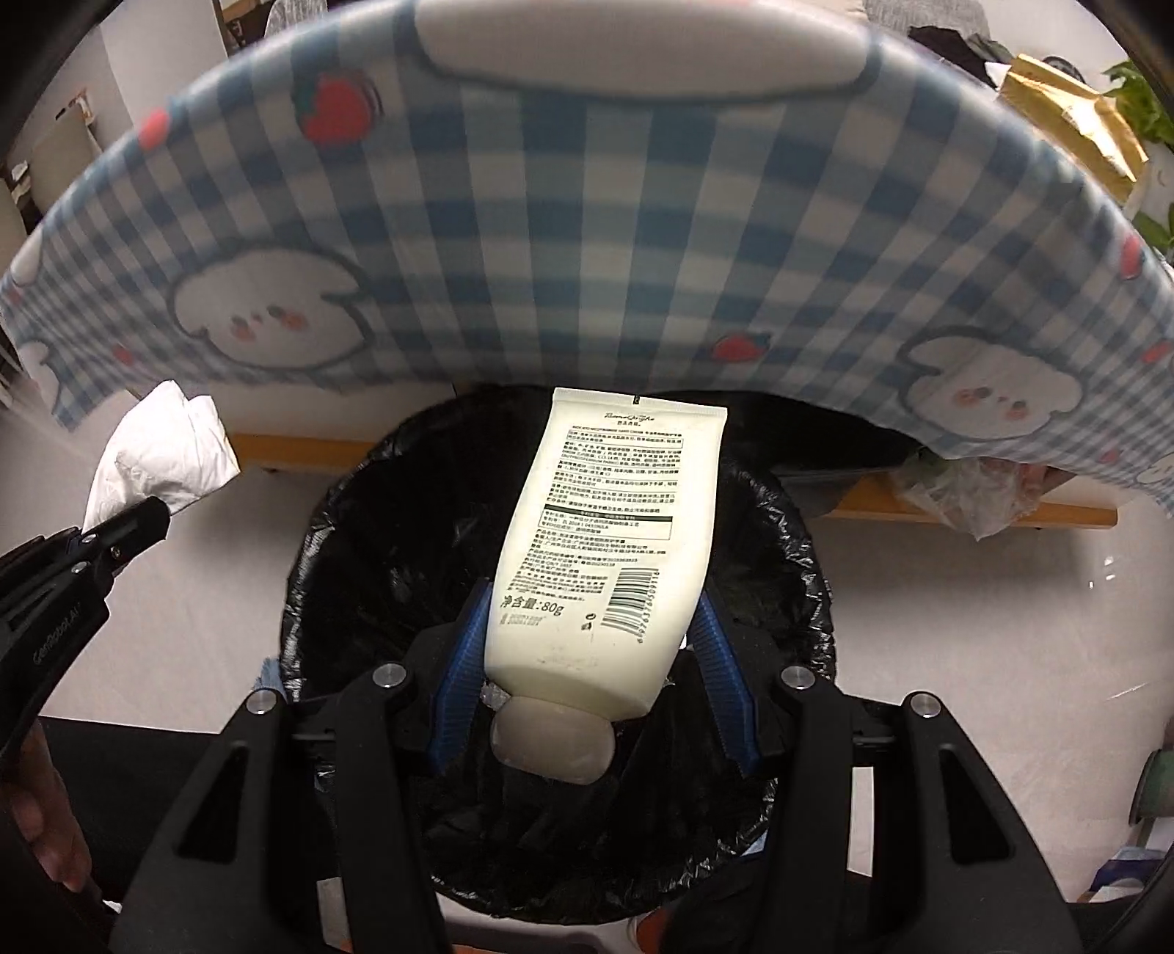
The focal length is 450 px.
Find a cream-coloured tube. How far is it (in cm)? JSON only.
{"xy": [605, 555], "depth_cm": 11.3}
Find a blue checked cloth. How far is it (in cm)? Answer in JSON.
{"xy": [629, 197], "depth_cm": 10.1}
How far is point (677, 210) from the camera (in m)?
0.104
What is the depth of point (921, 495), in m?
0.297
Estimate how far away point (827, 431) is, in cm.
28.1
